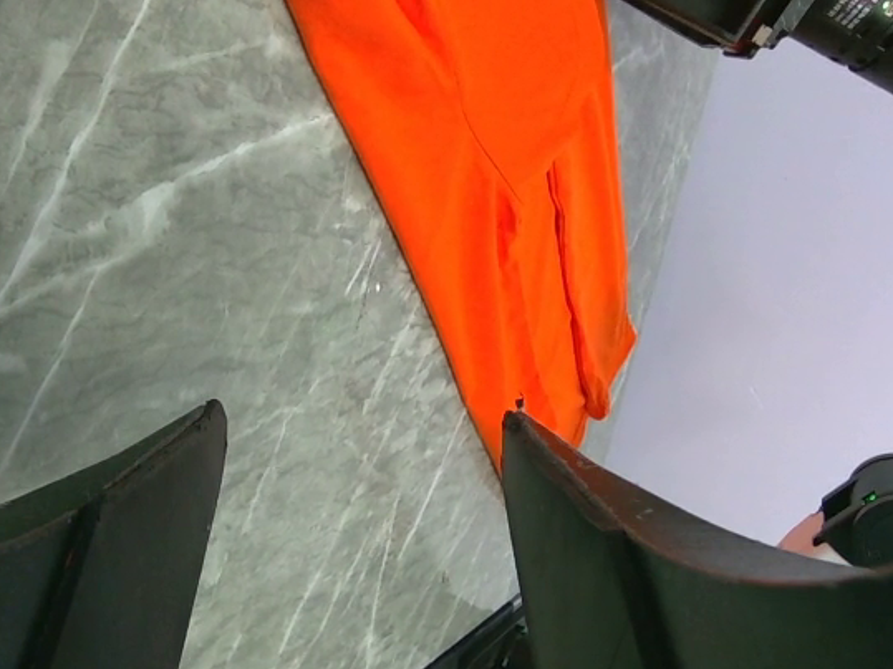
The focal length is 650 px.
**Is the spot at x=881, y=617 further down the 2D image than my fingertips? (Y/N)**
Y

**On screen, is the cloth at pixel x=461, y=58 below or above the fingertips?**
above

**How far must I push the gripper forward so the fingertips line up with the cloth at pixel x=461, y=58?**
182mm

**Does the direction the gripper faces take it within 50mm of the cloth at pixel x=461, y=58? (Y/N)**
Y

